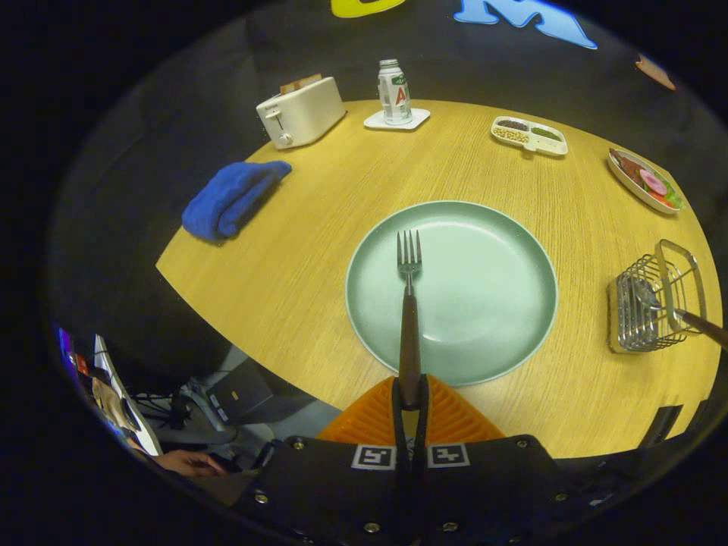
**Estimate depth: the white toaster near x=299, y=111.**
403 mm.

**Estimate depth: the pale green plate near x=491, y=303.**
207 mm.

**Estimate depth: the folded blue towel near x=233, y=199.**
339 mm.

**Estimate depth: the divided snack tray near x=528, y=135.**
331 mm.

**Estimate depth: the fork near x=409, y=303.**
200 mm.

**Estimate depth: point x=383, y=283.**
244 mm.

